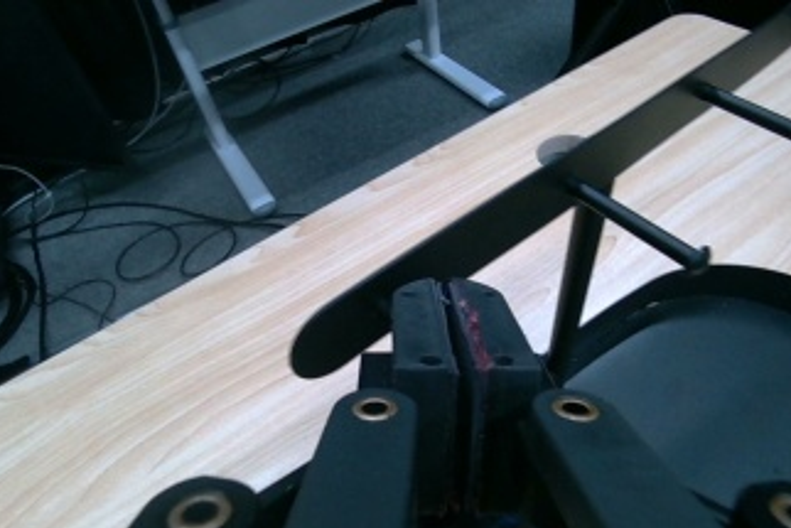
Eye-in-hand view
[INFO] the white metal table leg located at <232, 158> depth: 146 cm
